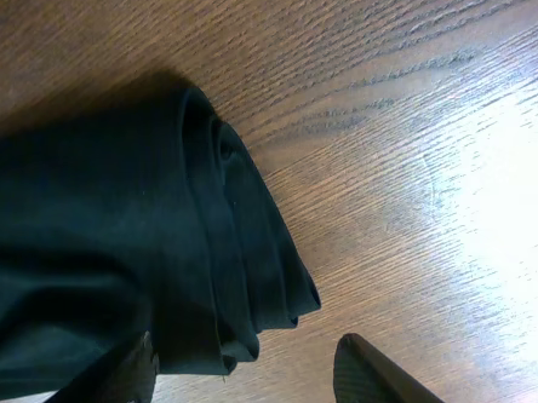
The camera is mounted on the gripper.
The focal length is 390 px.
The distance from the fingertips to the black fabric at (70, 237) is 0.117 metres.
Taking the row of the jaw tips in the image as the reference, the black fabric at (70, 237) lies above it.
